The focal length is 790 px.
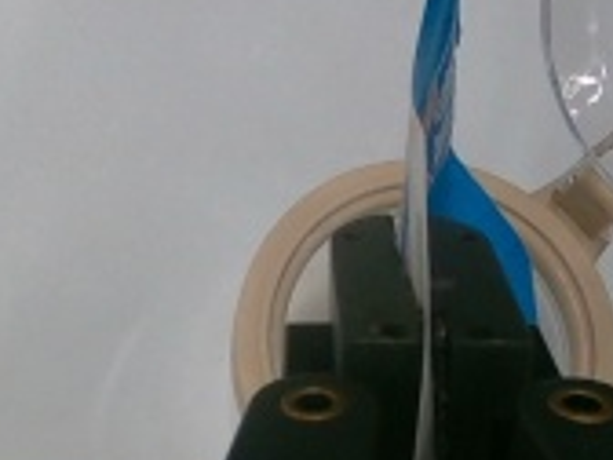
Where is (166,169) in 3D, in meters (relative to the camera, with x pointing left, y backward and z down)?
(0.045, -0.263, -0.019)

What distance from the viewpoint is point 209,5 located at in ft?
0.937

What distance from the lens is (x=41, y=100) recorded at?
0.266 meters

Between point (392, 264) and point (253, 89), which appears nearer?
point (392, 264)

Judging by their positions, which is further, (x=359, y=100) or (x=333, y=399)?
(x=359, y=100)

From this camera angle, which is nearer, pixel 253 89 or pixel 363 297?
pixel 363 297

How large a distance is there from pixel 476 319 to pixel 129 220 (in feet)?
0.599

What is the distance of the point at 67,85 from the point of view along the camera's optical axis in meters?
0.269

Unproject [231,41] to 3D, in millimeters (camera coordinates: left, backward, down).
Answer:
(25, -282, -64)

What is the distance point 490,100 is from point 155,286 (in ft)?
0.443

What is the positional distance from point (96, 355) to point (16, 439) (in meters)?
0.033

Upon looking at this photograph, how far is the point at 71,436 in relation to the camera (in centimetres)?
23.1

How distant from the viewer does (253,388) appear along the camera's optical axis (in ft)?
0.486

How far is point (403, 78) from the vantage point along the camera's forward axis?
0.284m

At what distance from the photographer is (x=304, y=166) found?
268 mm

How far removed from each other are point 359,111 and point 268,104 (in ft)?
0.103

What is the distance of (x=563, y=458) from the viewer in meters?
0.068

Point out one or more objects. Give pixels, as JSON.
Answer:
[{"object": "tape ring", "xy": [282, 290]}]
